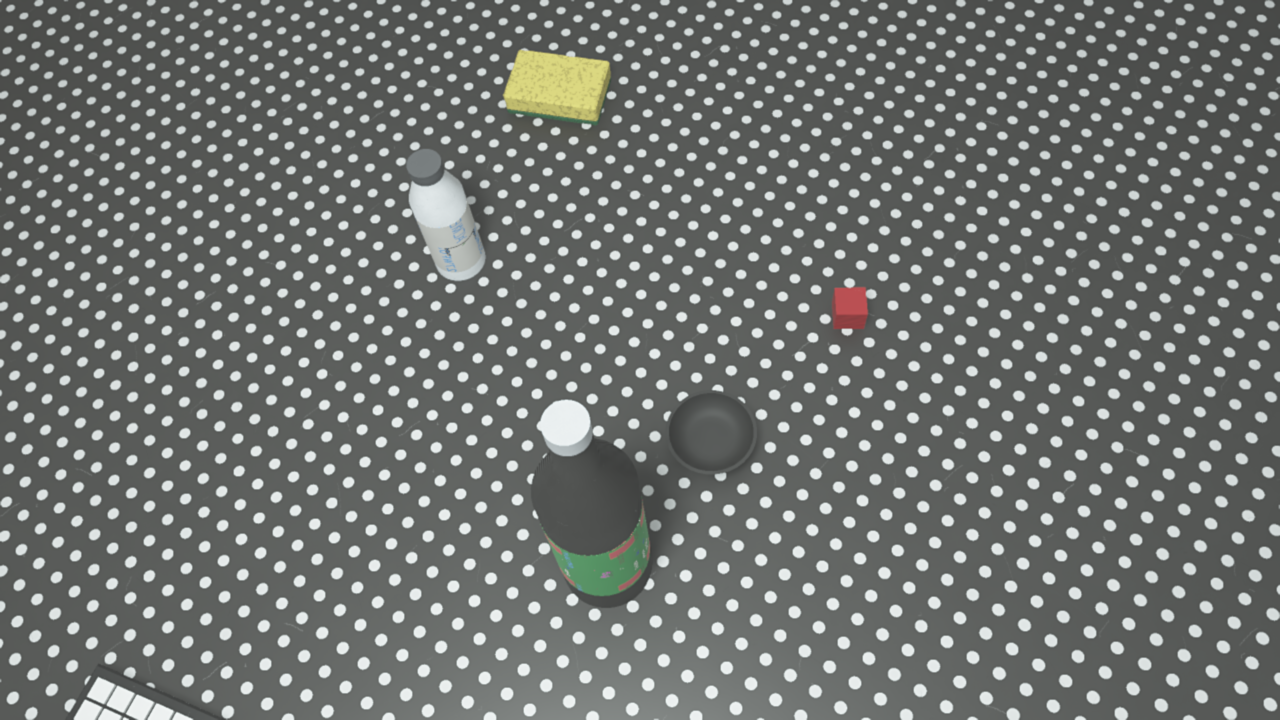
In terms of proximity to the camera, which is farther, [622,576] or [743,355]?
[743,355]

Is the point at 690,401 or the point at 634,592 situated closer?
the point at 634,592

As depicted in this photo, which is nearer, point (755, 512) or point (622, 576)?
point (622, 576)

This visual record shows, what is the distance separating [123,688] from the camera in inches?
35.80

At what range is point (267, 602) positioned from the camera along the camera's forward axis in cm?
94.9

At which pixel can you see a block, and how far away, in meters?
[849, 308], 1.010 meters

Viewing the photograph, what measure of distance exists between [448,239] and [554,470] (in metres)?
0.359

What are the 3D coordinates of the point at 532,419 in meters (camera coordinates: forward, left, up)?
(1.010, 0.097, -0.054)

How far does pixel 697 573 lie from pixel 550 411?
1.028 feet

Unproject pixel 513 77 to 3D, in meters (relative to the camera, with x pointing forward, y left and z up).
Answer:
(1.152, 0.130, 0.291)

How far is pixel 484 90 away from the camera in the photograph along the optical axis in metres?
1.183

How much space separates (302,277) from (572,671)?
1.540 ft

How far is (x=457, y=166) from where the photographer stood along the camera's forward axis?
44.92 inches

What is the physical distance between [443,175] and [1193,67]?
768 millimetres

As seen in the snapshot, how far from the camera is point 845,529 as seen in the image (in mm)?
947

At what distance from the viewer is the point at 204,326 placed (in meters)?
1.074

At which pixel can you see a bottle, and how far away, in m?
(444, 217), 0.986 m

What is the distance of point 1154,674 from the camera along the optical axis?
2.887ft

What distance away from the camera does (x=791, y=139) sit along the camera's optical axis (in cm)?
113.1
